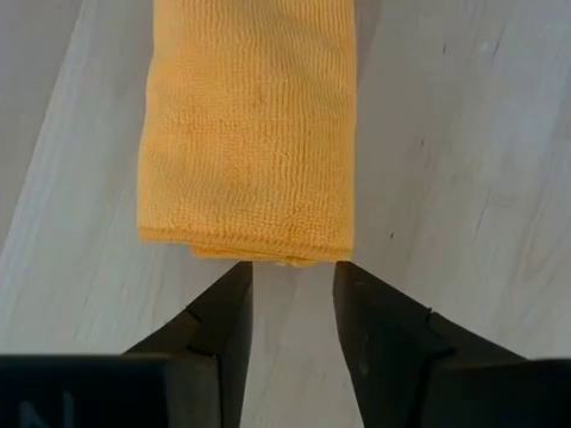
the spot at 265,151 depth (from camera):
14 cm.
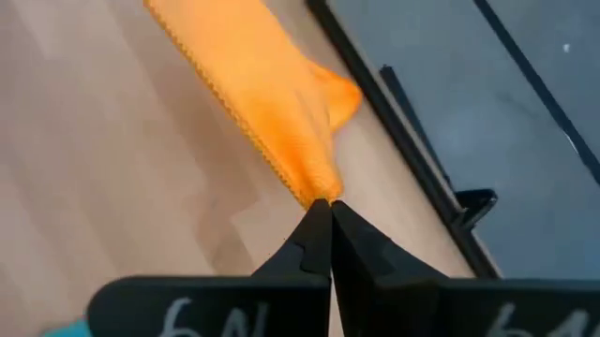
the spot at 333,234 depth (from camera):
9 cm.
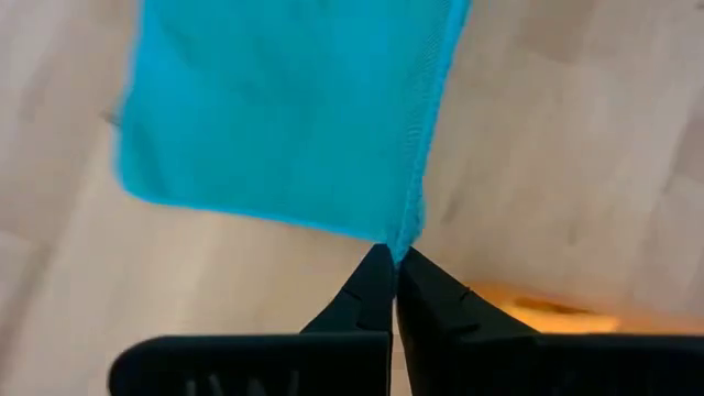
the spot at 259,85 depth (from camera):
24 cm.
